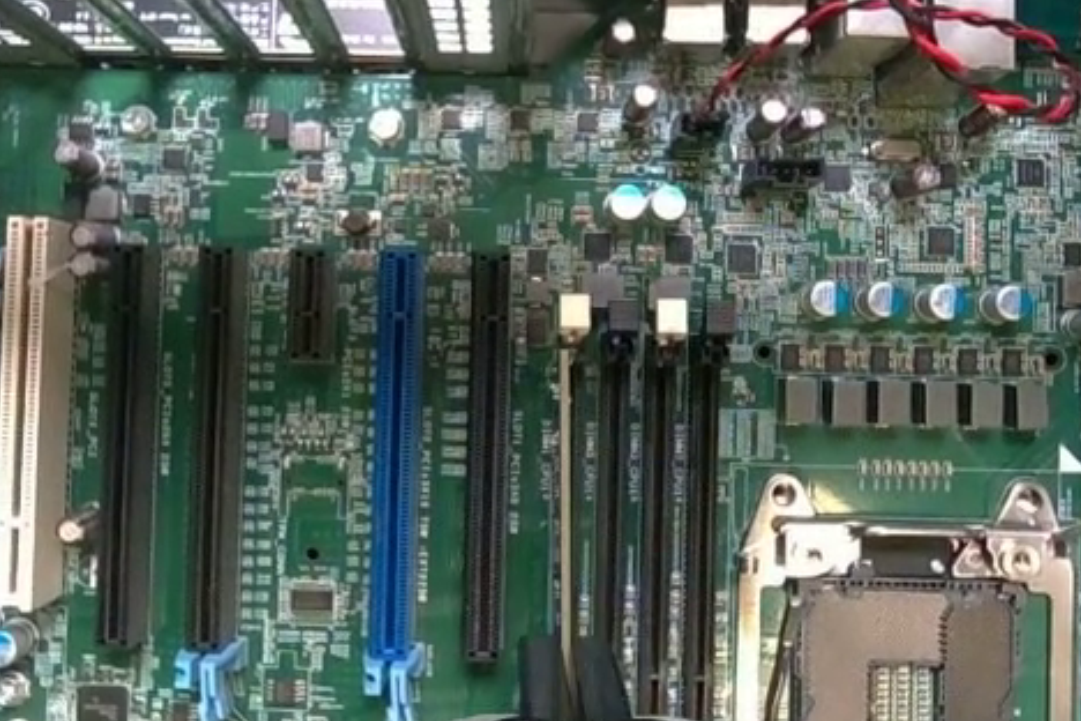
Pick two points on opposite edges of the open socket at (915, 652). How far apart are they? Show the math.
True span ≈ 7.7 cm
Endpoints: (738, 649), (1076, 655)
Apparent span = √((1076 - 738)² + (655 - 649)²) = 338 px
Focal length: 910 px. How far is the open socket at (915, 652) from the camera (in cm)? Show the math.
Depth = focal length · true span / apparent span = 910 · 7.7 / 338 = 20.7 cm
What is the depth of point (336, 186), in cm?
21.2
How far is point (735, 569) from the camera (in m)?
0.207
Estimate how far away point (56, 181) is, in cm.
21.2
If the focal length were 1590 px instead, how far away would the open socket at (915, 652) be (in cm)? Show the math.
Depth = focal length · true span / apparent span = 1590 · 7.7 / 338 = 36.2 cm
